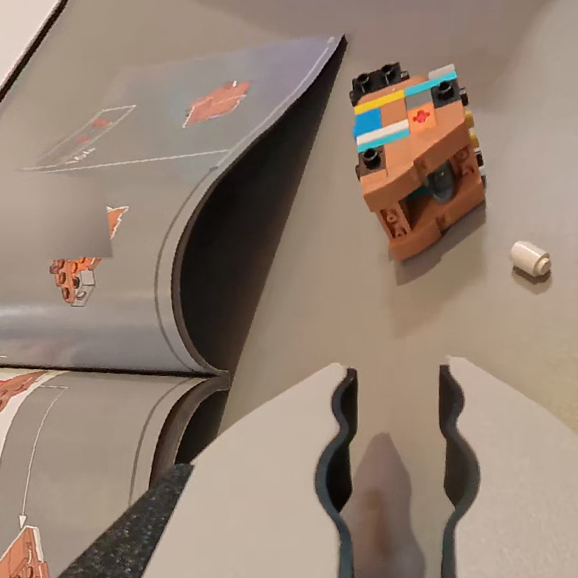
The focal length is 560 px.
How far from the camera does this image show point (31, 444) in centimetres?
19.2

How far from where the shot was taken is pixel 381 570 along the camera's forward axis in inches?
5.36

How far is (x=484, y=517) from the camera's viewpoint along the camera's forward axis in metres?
0.074

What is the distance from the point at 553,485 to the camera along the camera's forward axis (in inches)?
3.10

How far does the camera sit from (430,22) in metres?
0.249

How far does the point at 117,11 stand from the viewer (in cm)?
38.1

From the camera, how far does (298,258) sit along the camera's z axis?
213 mm

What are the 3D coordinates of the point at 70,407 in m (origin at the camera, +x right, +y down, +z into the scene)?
(-0.068, 0.041, 0.194)

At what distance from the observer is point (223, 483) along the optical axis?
0.294 feet

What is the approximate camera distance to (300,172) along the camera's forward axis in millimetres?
238
